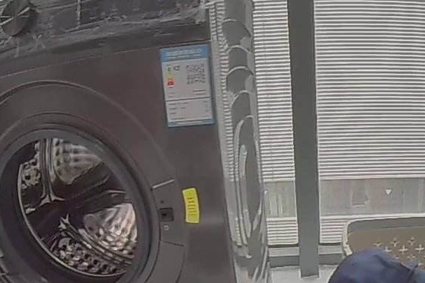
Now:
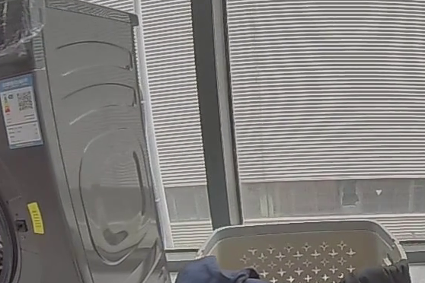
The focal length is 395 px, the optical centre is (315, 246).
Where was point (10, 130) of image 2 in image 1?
[171, 106]
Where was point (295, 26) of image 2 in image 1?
[381, 23]
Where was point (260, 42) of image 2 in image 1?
[346, 38]
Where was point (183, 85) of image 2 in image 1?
[269, 77]
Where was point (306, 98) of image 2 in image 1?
[390, 95]
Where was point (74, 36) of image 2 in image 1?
[229, 12]
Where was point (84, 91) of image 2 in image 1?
[233, 72]
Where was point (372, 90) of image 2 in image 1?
out of view
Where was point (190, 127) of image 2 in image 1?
[274, 120]
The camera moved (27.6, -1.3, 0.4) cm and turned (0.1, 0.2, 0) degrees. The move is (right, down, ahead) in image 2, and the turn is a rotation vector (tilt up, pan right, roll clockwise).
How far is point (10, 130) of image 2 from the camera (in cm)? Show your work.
Match in image 1: (171, 106)
Lens distortion: too large to triangulate
Depth by eye ≈ 51.3 cm
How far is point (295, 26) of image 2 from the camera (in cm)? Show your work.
Match in image 1: (381, 23)
Lens distortion: too large to triangulate
Depth by eye ≈ 116.9 cm
